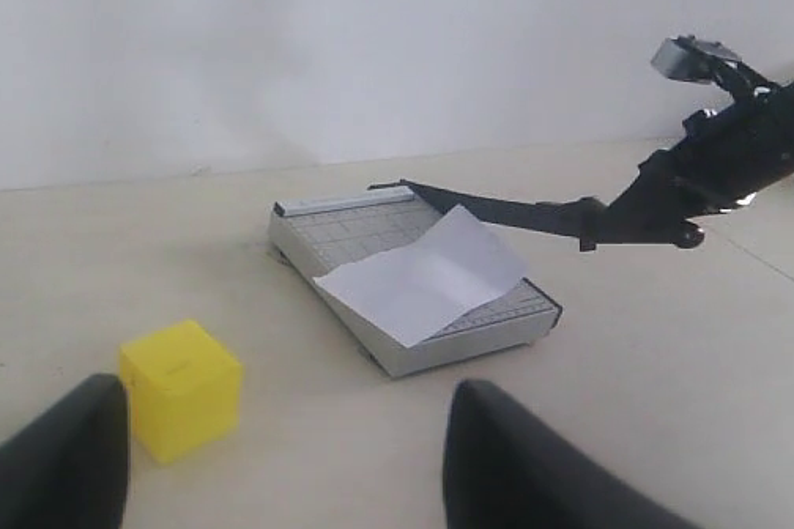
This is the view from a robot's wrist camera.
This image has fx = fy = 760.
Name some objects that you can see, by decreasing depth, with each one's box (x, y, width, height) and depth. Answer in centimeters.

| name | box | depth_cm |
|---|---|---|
| gray paper cutter | [268, 187, 294, 191] | 71.8 |
| white paper sheet | [315, 206, 211, 140] | 66.3 |
| yellow cube | [120, 320, 123, 144] | 49.1 |

